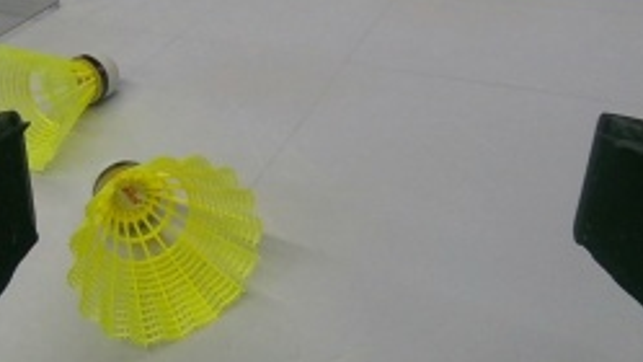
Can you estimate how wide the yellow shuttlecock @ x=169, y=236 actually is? Looks like 6.1 cm.
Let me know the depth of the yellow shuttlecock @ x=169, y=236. About 21.5 cm.
